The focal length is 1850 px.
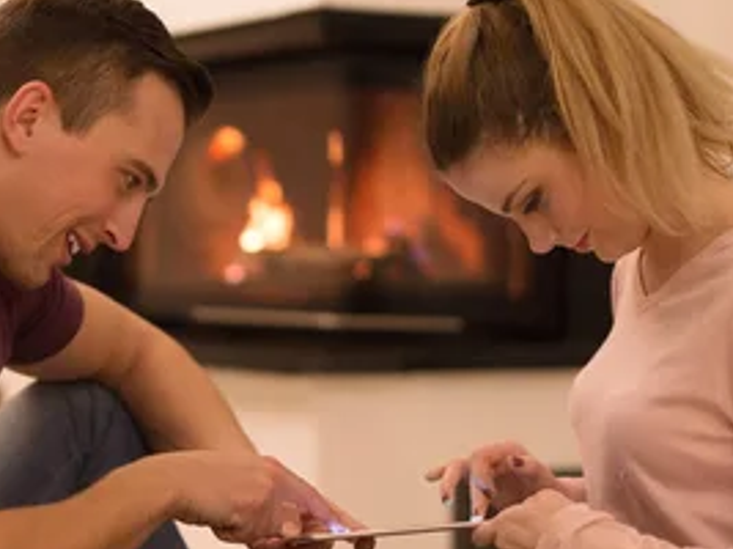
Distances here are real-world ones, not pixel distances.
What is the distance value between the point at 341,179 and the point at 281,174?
0.66 feet

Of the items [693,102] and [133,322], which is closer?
[693,102]

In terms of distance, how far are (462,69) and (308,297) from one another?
1822 millimetres

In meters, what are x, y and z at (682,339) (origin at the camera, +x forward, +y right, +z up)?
(1.37, 0.23, -0.05)

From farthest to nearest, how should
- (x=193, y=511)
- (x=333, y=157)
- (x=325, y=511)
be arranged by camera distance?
(x=333, y=157) → (x=325, y=511) → (x=193, y=511)

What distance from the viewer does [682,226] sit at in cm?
136

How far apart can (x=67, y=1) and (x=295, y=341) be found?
1.81m

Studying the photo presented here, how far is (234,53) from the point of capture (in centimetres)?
328

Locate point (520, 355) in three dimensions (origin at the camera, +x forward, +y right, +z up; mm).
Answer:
(3176, 262, -139)

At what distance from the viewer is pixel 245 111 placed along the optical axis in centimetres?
337

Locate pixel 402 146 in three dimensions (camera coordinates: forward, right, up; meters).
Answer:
(3.16, 0.06, 0.22)

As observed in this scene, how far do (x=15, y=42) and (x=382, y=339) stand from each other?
1817 mm

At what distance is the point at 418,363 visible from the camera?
3.06 meters

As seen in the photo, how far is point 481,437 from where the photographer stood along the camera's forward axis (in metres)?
3.13

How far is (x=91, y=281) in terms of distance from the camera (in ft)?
12.7

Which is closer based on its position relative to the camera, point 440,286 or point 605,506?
point 605,506

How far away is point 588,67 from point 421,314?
6.05 ft

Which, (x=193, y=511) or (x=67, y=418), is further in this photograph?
(x=67, y=418)

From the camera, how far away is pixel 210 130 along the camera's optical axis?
11.5 feet

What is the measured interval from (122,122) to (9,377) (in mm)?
2850

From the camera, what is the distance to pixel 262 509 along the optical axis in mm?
1394

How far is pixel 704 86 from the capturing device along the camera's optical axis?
1365mm

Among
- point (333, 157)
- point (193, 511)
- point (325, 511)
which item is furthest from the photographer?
point (333, 157)
